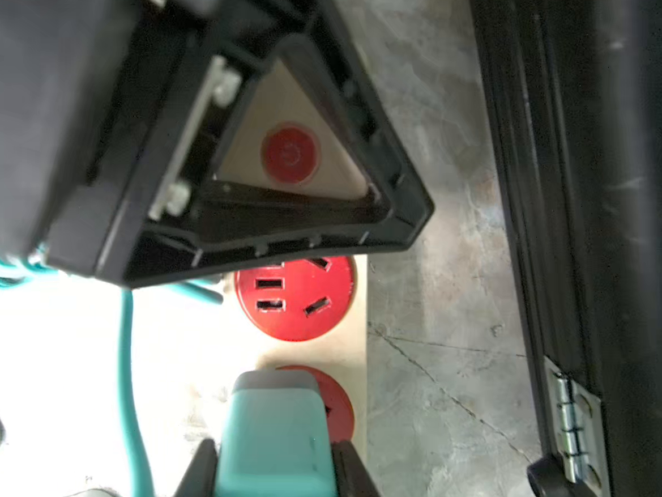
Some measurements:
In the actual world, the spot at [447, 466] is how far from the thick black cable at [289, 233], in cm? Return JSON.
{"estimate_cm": null}
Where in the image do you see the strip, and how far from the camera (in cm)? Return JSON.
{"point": [358, 334], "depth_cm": 12.5}
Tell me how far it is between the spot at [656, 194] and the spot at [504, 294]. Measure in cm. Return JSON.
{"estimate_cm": 7.2}
